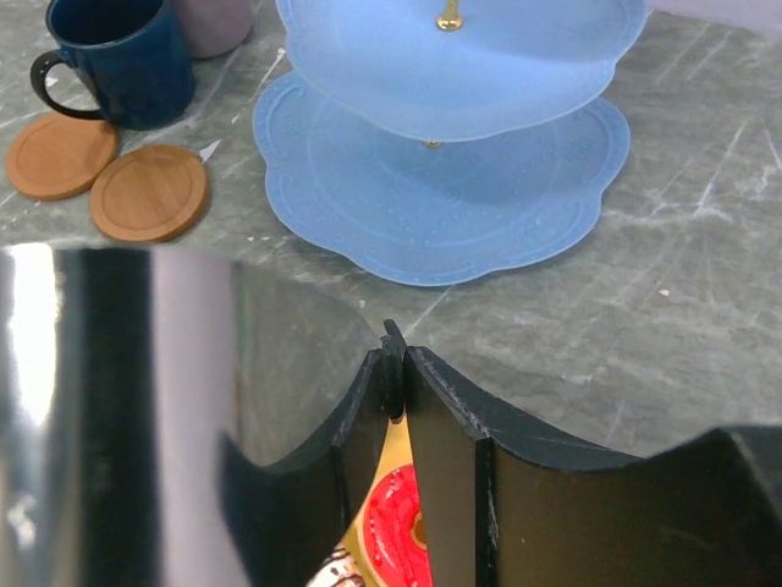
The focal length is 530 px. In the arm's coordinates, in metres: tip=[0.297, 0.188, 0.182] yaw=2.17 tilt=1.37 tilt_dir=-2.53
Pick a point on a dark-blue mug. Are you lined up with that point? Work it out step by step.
Dark-blue mug: at (127, 70)
Where the gripper would land if lowered straight down: (341, 471)
Error right in the picture ~ -0.145 m
Error up in the picture ~ 0.265 m
Picture right, in the arm's axes = (cos(yaw), sin(yaw)) = (cos(2.17), sin(2.17)) = (-0.564, 0.826)
Picture up, in the arm's axes = (-sin(yaw), cos(yaw)) = (-0.826, -0.564)
Move = error right * picture right + error up * picture up = -0.145 * (-0.564, 0.826) + 0.265 * (-0.826, -0.564) = (-0.137, -0.269) m
Target = tip + move = (0.297, 0.188) + (-0.137, -0.269) = (0.160, -0.081) m
Distance to move = sqrt((-0.137)**2 + (-0.269)**2) = 0.302 m
Lined up (within 0.02 m)? 0.302 >= 0.02, so no
